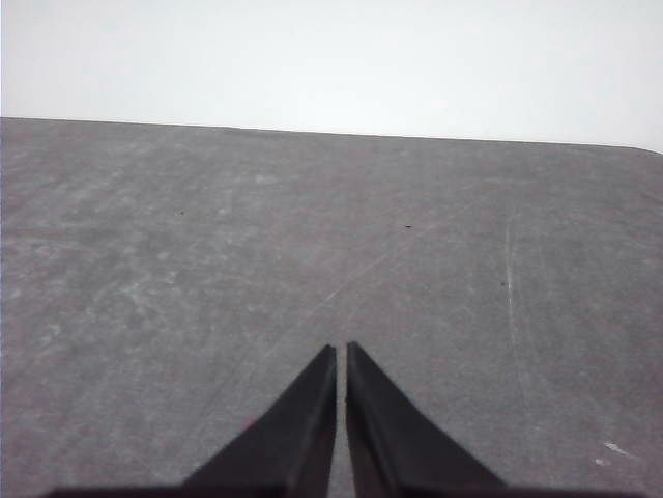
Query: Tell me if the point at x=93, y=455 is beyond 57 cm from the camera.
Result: No
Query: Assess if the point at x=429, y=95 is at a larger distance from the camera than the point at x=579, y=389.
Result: Yes
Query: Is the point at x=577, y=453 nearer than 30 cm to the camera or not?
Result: Yes
